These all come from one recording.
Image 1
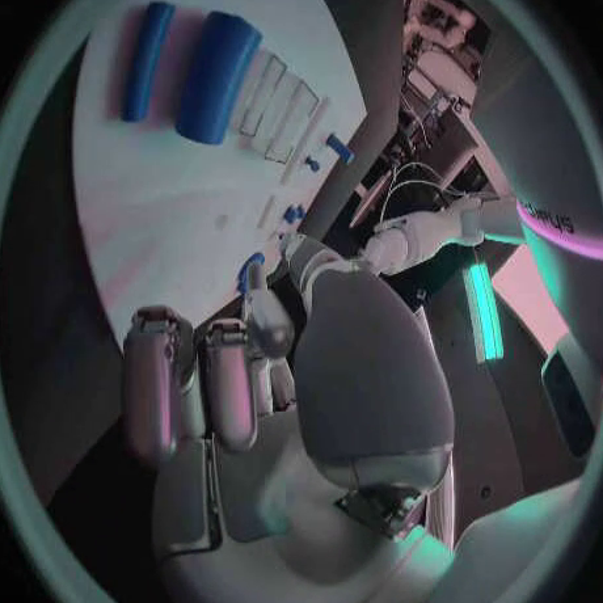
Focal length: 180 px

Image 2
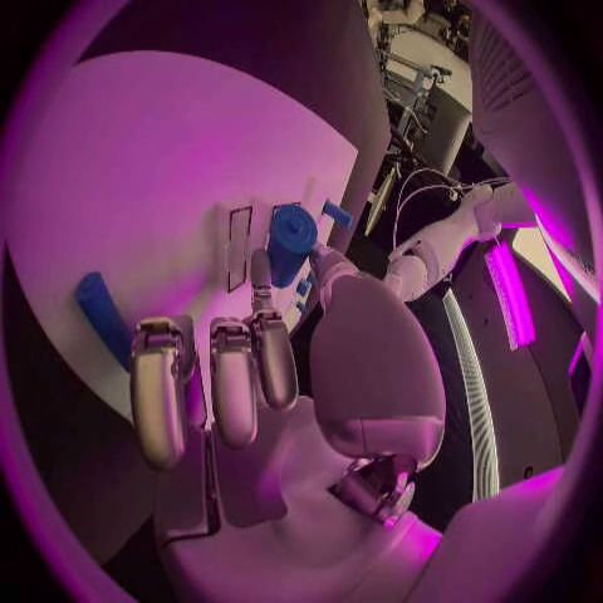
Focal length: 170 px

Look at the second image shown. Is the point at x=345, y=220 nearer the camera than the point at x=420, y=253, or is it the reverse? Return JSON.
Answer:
{"estimate": "point at x=345, y=220"}
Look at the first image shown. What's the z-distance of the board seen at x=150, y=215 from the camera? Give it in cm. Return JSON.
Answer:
{"estimate_cm": 10.0}
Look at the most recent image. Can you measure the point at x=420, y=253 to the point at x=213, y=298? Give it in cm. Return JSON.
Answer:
{"estimate_cm": 42.5}
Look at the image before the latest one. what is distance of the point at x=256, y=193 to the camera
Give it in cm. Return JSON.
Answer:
{"estimate_cm": 19.9}
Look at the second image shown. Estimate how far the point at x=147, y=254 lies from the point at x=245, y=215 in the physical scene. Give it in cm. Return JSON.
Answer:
{"estimate_cm": 6.2}
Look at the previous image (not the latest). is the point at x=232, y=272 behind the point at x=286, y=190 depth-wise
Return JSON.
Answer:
{"estimate": true}
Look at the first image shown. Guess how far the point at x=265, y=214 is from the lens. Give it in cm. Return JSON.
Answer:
{"estimate_cm": 25.1}
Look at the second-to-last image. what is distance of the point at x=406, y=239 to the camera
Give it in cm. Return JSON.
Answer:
{"estimate_cm": 38.2}
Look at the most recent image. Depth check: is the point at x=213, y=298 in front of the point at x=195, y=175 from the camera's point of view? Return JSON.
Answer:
{"estimate": false}
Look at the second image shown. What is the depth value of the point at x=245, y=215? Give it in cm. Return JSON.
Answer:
{"estimate_cm": 10.2}
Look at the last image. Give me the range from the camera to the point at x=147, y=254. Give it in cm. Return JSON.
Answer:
{"estimate_cm": 6.7}
